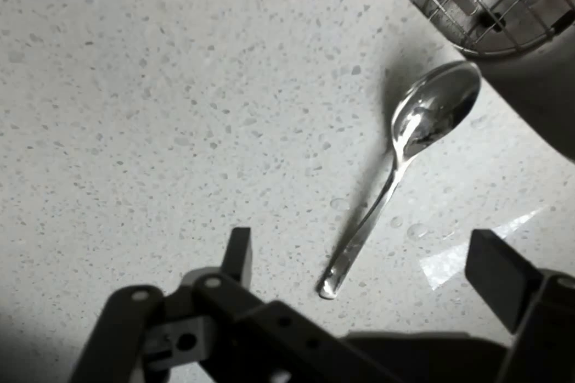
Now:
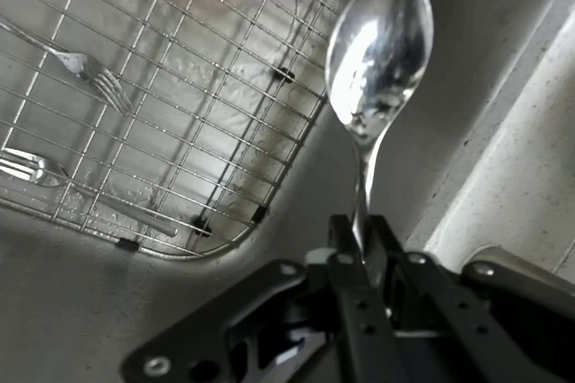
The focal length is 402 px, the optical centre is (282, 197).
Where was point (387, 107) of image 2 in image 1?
moved
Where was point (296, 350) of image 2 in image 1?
moved
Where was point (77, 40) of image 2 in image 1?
out of view
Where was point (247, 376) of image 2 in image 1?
on the gripper
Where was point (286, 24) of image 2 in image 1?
out of view
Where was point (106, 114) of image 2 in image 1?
out of view
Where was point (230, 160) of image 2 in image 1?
out of view
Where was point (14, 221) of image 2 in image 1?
out of view
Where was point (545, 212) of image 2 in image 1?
out of view
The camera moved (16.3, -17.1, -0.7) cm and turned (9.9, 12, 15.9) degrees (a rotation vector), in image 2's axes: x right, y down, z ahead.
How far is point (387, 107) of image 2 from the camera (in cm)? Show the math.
Match in image 1: it moved, so can't triangulate
Estimated depth ≈ 17.6 cm
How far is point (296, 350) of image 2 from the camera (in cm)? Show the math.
Match in image 1: it moved, so can't triangulate
Estimated depth ≈ 12.2 cm
